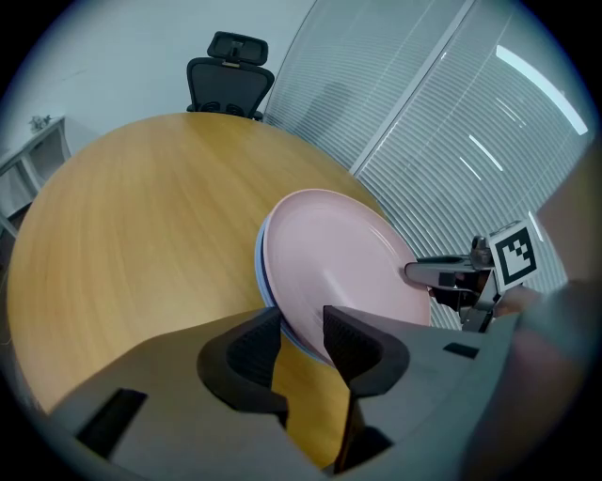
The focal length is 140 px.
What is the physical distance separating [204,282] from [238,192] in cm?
16.5

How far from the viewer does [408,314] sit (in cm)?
14.6

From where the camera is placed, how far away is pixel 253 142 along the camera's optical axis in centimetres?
38.9

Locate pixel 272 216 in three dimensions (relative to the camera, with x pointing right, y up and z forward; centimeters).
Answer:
(-2.9, 2.2, 13.8)

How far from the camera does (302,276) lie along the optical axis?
142mm

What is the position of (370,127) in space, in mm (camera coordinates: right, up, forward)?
(314, 515, 518)

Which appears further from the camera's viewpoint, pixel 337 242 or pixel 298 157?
pixel 298 157

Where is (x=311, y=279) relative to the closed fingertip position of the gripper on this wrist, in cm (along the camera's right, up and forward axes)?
(0.2, 1.1, 3.5)

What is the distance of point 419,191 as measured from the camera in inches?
17.75

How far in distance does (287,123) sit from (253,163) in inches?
36.13

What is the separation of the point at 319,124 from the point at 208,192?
0.836 meters

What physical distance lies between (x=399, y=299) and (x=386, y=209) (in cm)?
53.4

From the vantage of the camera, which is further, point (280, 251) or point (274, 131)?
point (274, 131)

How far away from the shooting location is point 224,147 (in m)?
0.306

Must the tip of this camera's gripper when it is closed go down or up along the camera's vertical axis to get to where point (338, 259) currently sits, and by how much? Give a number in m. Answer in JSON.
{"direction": "up", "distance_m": 0.027}

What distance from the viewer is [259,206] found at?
234 millimetres

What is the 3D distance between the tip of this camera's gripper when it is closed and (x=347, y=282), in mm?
70

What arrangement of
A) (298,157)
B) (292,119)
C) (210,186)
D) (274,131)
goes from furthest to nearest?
(292,119) > (274,131) > (298,157) > (210,186)

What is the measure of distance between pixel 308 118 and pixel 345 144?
1.201 feet

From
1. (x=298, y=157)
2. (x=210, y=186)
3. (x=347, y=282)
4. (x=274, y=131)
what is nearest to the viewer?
(x=347, y=282)

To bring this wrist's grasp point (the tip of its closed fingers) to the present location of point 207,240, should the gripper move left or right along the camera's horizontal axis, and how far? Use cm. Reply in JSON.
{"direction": "left", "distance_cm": 12.8}

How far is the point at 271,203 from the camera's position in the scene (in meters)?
0.251

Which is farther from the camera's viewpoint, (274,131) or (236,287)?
(274,131)

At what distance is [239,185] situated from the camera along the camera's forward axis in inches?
9.64

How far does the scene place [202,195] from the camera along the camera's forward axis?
0.196m

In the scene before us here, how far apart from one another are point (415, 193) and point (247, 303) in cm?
65.7

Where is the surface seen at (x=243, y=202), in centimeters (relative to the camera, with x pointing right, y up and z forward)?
(-9.8, 6.1, 22.4)
